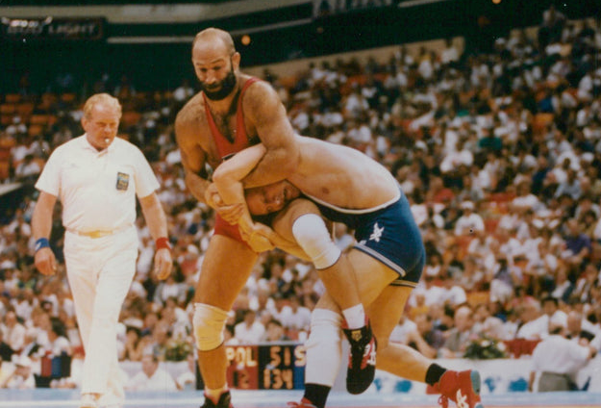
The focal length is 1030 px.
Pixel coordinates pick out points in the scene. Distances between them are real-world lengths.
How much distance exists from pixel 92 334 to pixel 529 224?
5.82 m

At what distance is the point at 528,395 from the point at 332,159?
153 inches

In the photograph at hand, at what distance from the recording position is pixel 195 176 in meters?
3.79

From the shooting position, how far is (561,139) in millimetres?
10796

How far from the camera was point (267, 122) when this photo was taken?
11.7 ft

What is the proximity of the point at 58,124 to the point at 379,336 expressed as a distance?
6.02 metres

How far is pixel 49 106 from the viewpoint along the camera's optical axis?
9.94m

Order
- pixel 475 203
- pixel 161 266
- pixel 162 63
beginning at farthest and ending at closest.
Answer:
pixel 475 203, pixel 162 63, pixel 161 266

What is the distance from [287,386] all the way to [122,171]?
334 centimetres

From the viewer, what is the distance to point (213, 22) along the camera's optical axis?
5.89 metres

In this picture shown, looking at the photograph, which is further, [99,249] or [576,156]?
[576,156]

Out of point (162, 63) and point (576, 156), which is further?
point (576, 156)

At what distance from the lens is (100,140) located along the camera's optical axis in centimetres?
443

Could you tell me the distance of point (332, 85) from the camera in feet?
41.0

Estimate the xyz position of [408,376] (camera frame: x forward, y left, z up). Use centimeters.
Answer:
(394, -41, -66)

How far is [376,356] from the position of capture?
387 cm

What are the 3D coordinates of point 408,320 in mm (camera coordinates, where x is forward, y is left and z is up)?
(8068, -846, -918)

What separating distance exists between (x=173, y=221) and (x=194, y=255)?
0.62 meters

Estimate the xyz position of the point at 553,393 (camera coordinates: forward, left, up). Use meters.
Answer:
(7.16, -1.77, -1.32)

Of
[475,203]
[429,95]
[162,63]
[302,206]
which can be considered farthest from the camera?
[429,95]

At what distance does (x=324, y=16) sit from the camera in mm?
11448

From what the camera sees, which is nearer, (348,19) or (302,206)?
(302,206)

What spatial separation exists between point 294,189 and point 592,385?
4.52 metres
